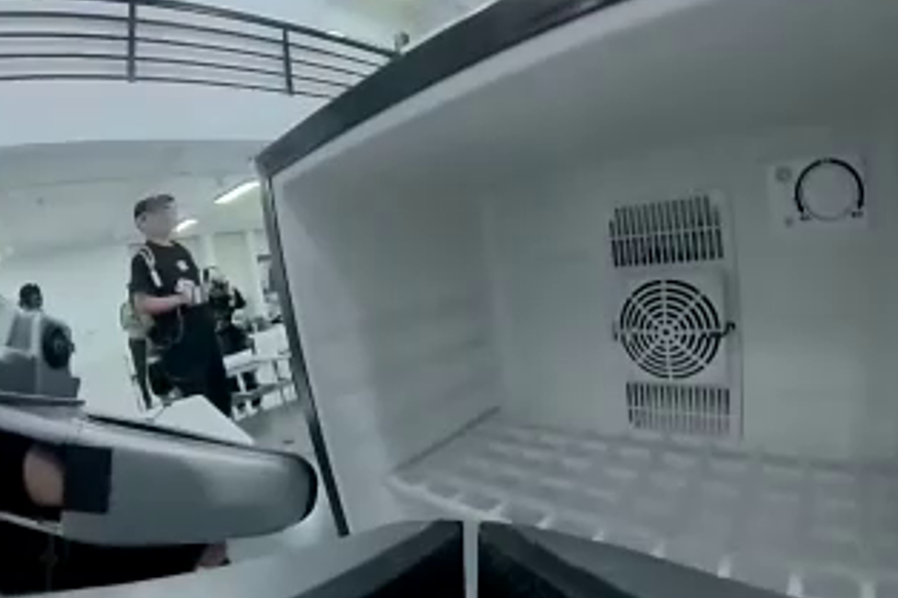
Q: width of the round fan grille near [673, 327] in meters? Leave out the unit.
A: 0.080
